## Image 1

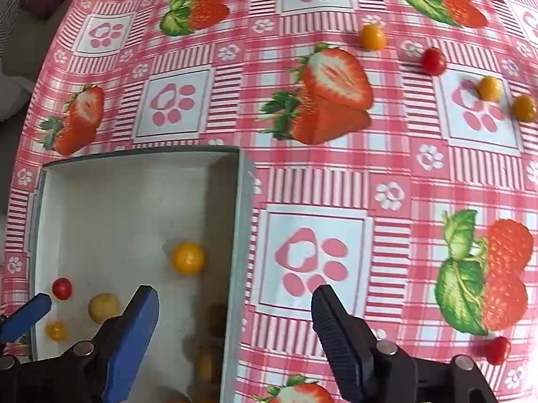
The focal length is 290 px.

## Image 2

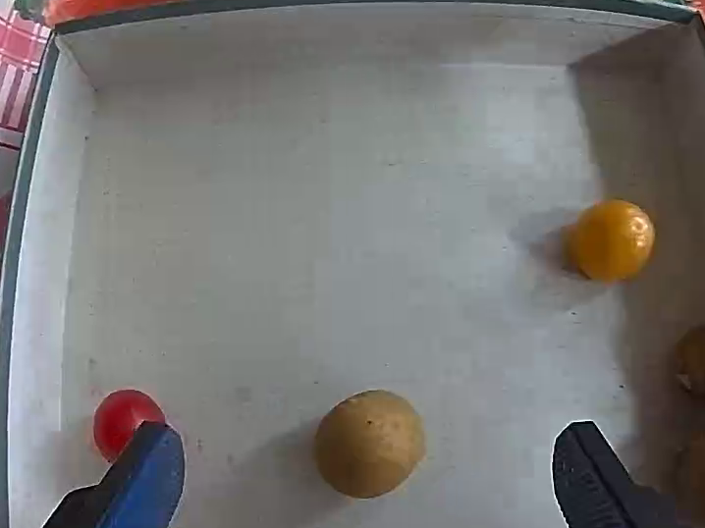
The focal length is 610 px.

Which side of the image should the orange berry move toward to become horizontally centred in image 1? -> right
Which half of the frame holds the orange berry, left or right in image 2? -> right
